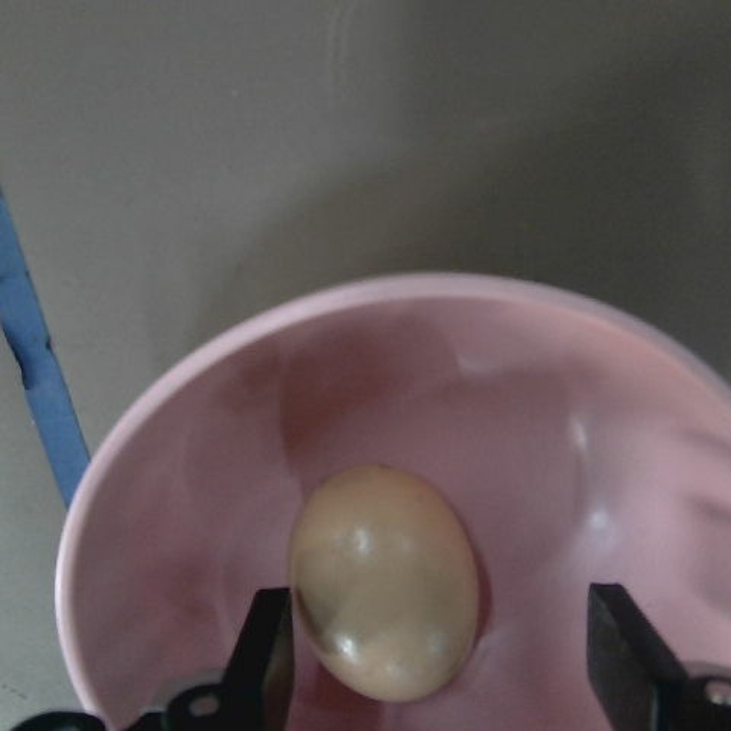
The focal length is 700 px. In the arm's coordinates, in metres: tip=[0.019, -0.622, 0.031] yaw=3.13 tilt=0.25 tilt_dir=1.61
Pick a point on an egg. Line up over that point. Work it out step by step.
Egg: at (384, 580)
Where the gripper would land: (436, 620)
Error right in the picture ≈ -0.012 m
Error up in the picture ≈ 0.016 m
Picture right, in the arm's axes = (cos(yaw), sin(yaw)) = (cos(3.13), sin(3.13)) = (-1.000, 0.012)
Picture up, in the arm's axes = (-sin(yaw), cos(yaw)) = (-0.012, -1.000)
Move = error right · picture right + error up · picture up = -0.012 · (-1.000, 0.012) + 0.016 · (-0.012, -1.000) = (0.012, -0.016) m
New position = tip + move = (0.019, -0.622) + (0.012, -0.016) = (0.031, -0.638) m
Length of the move = √(0.012² + (-0.016)²) = 0.02000 m
Lined up to begin with (within 0.02 m)? 0.02000 ≥ 0.02, so no
